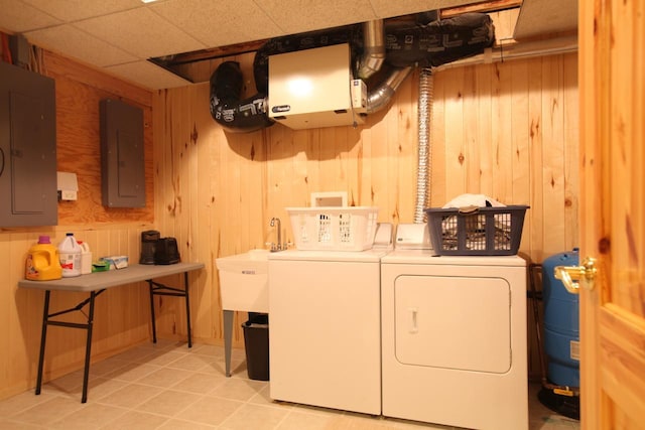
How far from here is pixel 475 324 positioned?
2045mm

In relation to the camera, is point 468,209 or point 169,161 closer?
point 468,209

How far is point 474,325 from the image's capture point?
2047 millimetres

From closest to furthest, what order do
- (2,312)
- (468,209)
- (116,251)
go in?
(468,209), (2,312), (116,251)

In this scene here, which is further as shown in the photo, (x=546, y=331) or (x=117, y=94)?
(x=117, y=94)

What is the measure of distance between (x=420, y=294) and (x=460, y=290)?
0.20 meters

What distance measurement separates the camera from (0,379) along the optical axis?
2.47 m

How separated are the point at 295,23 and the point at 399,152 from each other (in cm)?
116

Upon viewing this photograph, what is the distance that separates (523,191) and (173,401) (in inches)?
106

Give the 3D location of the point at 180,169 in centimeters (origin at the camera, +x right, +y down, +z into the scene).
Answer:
(-132, -42, 366)

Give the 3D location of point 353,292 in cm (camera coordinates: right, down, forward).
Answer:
(18, 44, 225)

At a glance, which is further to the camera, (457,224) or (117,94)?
(117,94)

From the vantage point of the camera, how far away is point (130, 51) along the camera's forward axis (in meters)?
2.85

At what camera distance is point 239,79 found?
10.9 ft

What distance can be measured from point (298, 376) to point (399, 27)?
237 centimetres

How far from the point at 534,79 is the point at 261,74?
1978 millimetres

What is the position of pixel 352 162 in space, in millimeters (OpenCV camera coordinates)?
(235, -414, 3100)

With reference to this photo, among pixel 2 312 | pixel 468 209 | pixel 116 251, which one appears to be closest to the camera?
pixel 468 209

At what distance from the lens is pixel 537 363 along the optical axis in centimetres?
271

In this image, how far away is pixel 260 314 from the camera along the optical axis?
10.00 ft

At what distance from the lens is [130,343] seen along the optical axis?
3469 mm

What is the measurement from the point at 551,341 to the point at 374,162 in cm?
166

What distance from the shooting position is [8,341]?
2.52 meters
